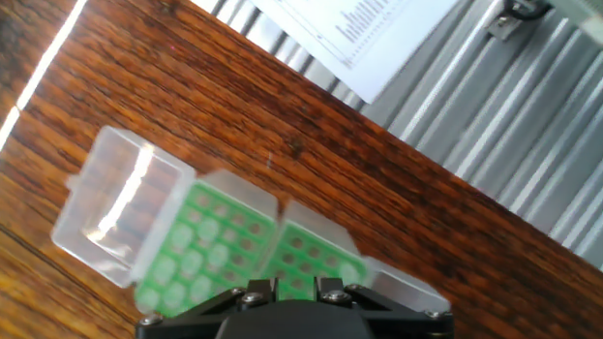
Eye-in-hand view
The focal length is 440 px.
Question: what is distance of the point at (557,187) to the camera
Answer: It's roughly 53.1 centimeters from the lens.

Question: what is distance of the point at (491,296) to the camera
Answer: It's roughly 54.4 centimeters from the lens.

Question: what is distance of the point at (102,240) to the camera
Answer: It's roughly 45.6 centimeters from the lens.

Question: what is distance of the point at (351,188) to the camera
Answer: It's roughly 52.9 centimeters from the lens.

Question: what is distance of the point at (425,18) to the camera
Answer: It's roughly 50.5 centimeters from the lens.

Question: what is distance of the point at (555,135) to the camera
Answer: It's roughly 52.4 centimeters from the lens.

